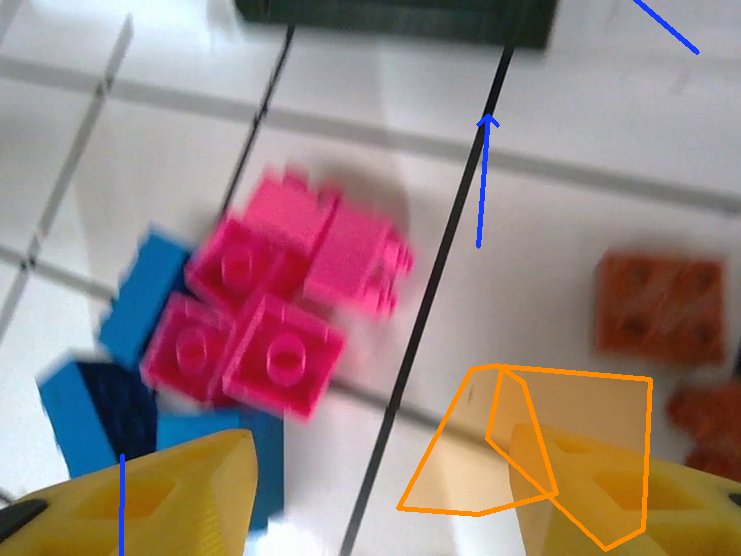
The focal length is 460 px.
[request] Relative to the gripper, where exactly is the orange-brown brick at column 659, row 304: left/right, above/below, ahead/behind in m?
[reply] 0.080 m right, then 0.009 m up, then 0.045 m forward
